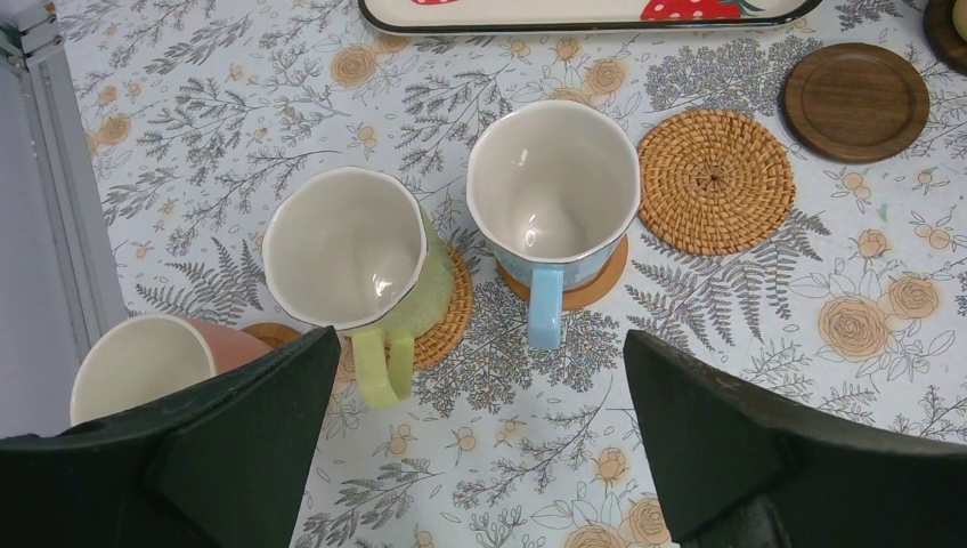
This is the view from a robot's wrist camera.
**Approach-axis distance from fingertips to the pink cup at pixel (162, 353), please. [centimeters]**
Roughly 7 cm.

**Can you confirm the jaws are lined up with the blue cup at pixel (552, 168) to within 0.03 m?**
no

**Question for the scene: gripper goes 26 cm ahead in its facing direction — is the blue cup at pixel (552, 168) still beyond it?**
no

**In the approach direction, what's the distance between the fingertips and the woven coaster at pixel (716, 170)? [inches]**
Approx. 8 in.

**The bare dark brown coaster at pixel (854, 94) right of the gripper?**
yes

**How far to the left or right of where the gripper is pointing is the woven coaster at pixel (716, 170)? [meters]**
Looks like 0.16 m right.

